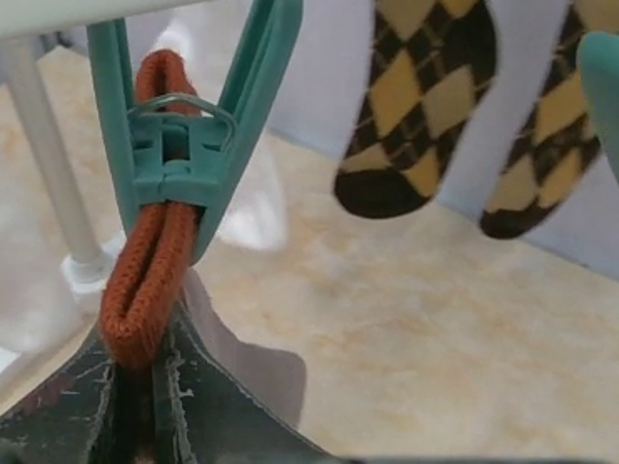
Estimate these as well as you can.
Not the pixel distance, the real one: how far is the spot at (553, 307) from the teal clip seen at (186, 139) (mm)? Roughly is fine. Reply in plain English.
~509 millimetres
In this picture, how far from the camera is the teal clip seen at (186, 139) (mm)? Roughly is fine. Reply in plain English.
I'd say 119 millimetres.
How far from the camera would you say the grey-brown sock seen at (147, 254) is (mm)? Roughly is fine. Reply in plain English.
Estimated at 115 millimetres.
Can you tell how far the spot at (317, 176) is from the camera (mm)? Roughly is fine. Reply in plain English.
Somewhere near 686 millimetres.
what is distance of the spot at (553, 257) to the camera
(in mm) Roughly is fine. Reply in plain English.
Maybe 615 millimetres.
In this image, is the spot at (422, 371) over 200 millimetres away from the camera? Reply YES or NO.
YES
